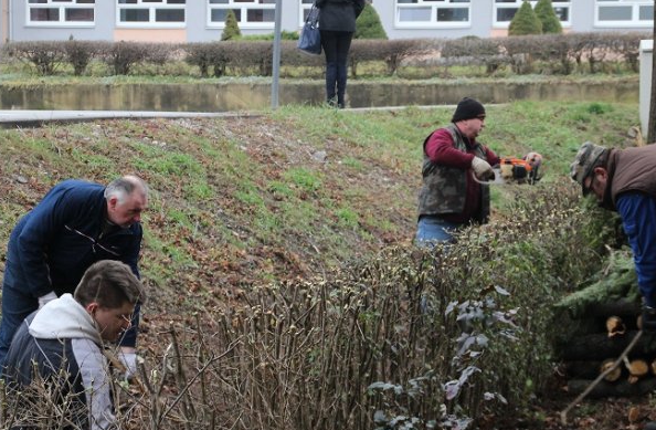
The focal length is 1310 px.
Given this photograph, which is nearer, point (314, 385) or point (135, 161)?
point (314, 385)

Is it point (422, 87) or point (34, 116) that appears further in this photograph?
point (422, 87)

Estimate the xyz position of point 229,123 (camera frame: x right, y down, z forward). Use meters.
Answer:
(-1.06, -0.98, 14.09)

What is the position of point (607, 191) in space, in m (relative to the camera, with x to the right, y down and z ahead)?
(1.47, -0.12, 6.94)

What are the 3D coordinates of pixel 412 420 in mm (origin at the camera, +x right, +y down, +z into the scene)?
(338, 822, 5254)

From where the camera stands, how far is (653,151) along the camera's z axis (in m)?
6.89

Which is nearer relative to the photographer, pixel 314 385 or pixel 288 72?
pixel 314 385

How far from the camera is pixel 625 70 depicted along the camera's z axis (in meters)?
23.5

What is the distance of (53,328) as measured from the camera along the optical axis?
462cm

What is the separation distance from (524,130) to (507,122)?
1.69 feet

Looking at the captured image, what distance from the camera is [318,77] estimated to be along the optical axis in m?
23.2

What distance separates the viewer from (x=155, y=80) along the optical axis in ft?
72.4

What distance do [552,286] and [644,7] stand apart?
29721mm

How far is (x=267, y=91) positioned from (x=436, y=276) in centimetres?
1466

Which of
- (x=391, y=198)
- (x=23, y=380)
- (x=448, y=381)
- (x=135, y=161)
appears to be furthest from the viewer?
(x=391, y=198)

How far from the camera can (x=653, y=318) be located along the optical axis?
23.1ft

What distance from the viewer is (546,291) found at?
7.34 meters

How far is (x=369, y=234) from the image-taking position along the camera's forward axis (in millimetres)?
12106

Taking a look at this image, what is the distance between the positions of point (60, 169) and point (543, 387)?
455 centimetres

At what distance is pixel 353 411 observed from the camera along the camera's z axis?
5129 mm

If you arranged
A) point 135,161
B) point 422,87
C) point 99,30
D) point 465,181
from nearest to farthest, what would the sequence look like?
point 465,181 < point 135,161 < point 422,87 < point 99,30

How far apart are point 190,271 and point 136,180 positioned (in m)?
3.38

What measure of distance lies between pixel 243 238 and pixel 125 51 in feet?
43.5
